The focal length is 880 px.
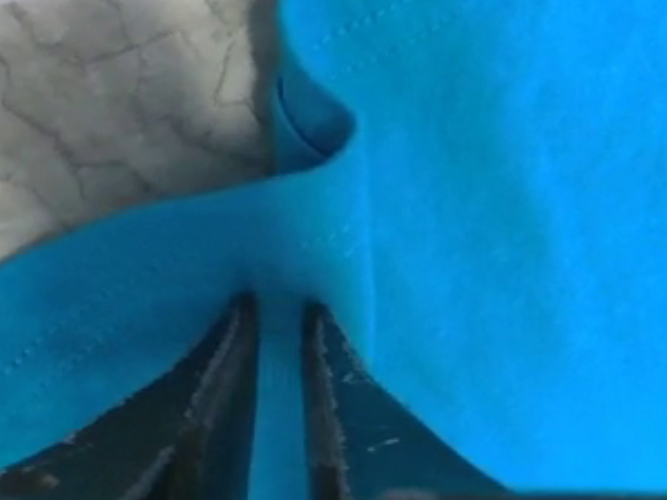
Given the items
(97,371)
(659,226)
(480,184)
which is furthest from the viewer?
(659,226)

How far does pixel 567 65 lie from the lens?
0.157 m

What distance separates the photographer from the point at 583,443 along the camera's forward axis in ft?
0.667

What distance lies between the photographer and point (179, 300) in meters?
0.140

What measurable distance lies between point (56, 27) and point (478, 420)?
117 mm

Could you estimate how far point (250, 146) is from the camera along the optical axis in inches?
5.49

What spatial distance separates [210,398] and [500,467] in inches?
4.37

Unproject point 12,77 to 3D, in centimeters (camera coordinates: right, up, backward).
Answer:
(-4.5, 2.4, -12.0)

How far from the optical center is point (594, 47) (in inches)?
6.23

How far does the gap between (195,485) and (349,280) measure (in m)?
0.071

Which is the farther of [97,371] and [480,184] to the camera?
[480,184]

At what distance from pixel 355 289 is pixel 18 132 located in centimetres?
6.2

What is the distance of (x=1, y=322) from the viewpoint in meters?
0.131

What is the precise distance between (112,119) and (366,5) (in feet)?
0.143

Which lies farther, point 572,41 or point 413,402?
point 413,402

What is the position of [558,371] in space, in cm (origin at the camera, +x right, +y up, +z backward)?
(4.8, -2.6, -19.0)

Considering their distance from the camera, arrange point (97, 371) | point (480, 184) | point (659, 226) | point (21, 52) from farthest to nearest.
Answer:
point (659, 226) > point (480, 184) > point (97, 371) > point (21, 52)

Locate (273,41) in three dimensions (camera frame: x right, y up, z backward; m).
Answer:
(-0.009, 0.032, -0.134)

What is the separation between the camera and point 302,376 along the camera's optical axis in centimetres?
14.2

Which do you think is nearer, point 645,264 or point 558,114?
point 558,114

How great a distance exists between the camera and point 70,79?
12.3 cm

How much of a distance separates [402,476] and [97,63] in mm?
77

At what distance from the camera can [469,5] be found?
5.67 inches
